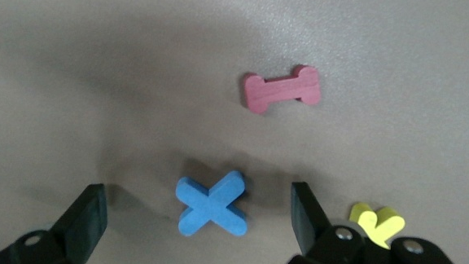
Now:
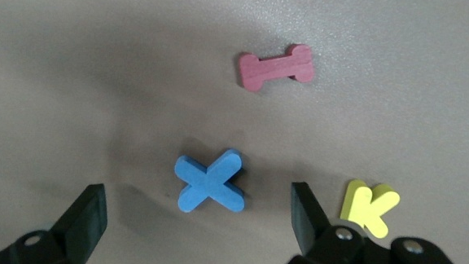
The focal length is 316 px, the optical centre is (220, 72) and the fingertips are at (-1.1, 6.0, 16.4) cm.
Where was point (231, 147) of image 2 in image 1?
[234, 168]
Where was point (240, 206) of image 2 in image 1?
[242, 230]
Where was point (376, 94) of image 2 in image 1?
[382, 117]
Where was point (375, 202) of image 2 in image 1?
[380, 227]
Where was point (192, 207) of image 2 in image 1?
[193, 231]
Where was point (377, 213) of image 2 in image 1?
[382, 238]
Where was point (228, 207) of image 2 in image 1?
[230, 231]
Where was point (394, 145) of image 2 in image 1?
[399, 168]
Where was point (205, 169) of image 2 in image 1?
[206, 191]
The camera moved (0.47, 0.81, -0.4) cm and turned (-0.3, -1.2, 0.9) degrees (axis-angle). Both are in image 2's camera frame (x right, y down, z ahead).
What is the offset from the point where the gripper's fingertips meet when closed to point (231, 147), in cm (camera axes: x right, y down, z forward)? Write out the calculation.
Match in image 1: (234, 168)
Lens distortion: small
With the camera's turn undone = (234, 168) rotated by (0.3, 1.2, -0.9) degrees = (242, 166)
Parallax in y = 166 - 147 = 19 px
Pixels from centre = 166 - 72 = 94 px
Depth = (focal length * move down - pixels from centre * move ahead) / parallax = (316 * 0.81 - 94 * (-0.4)) / 19 = (255.96 - (-37.6)) / 19 = 293.56 / 19 = 15.5 cm
Right of the camera = (x - centre x) * depth / focal length = (231 - 220) * 15.5 / 316 = 0.5 cm
Down from the camera = (y - centre y) * depth / focal length = (147 - 72) * 15.5 / 316 = 3.7 cm
From the fingertips = (right, down, depth) - fingertips = (0.5, 3.7, 15.5) - (-1.1, 6.0, 16.4) = (1.6, -2.3, -0.9) cm
Would the fingertips close on that exact spot? no
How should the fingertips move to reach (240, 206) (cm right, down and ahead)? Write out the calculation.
Match in image 1: (242, 230)
Lens distortion: small
With the camera's turn undone = (242, 230) rotated by (0.3, 1.2, -0.9) degrees = (251, 228)
Parallax in y = 228 - 206 = 22 px
Pixels from centre = 228 - 72 = 156 px
Depth = (focal length * move down - pixels from centre * move ahead) / parallax = (316 * 0.81 - 156 * (-0.4)) / 22 = (255.96 - (-62.4)) / 22 = 318.36 / 22 = 14.5 cm
Right of the camera = (x - centre x) * depth / focal length = (240 - 220) * 14.5 / 316 = 0.9 cm
Down from the camera = (y - centre y) * depth / focal length = (206 - 72) * 14.5 / 316 = 6.1 cm
From the fingertips = (right, down, depth) - fingertips = (0.9, 6.1, 14.5) - (-1.1, 6.0, 16.4) = (2.0, 0.1, -1.9) cm
Would the fingertips close on that exact spot? maybe
